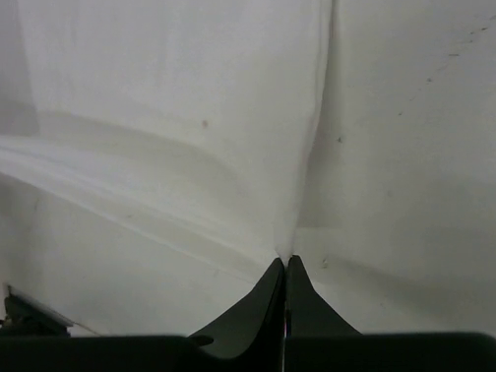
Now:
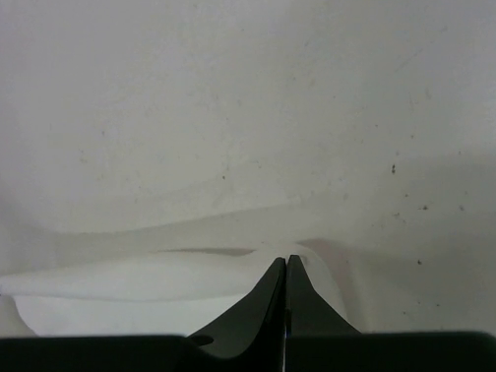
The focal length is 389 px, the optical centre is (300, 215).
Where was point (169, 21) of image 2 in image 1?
out of view
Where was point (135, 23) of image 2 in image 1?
out of view
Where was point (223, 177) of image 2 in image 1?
out of view
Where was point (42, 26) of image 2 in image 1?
out of view
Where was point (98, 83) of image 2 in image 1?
out of view
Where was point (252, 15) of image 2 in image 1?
out of view
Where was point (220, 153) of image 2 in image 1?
out of view
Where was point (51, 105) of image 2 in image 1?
out of view
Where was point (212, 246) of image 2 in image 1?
out of view
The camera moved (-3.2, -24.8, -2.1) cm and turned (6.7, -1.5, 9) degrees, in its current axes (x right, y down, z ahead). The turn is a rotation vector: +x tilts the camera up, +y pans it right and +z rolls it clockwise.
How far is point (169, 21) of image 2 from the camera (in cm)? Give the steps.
In image 1: out of view, so can't triangulate
Depth by eye ≈ 22.7 cm
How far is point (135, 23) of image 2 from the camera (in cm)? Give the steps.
In image 1: out of view, so can't triangulate
Depth by eye ≈ 24.7 cm
